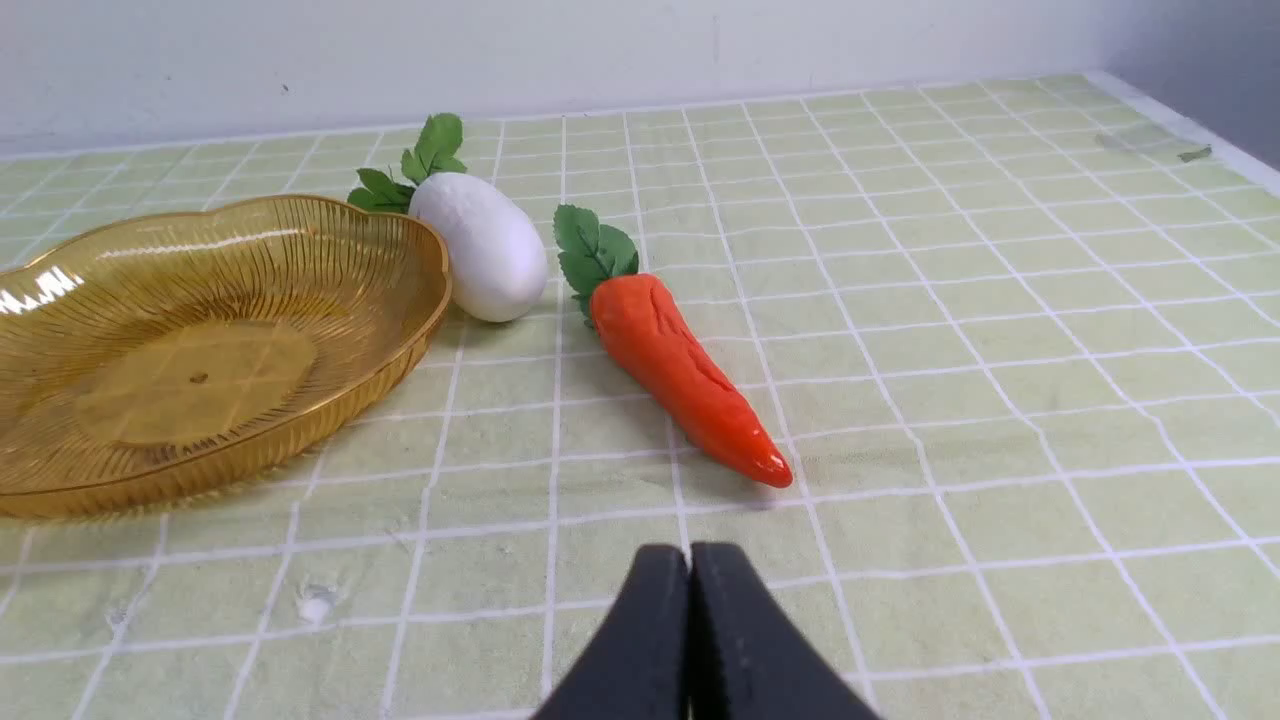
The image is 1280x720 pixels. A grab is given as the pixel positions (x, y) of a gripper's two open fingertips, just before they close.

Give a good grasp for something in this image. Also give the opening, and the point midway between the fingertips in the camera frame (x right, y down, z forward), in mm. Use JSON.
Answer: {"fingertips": [[603, 420], [733, 343]], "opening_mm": 80, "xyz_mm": [5, 2, 396]}

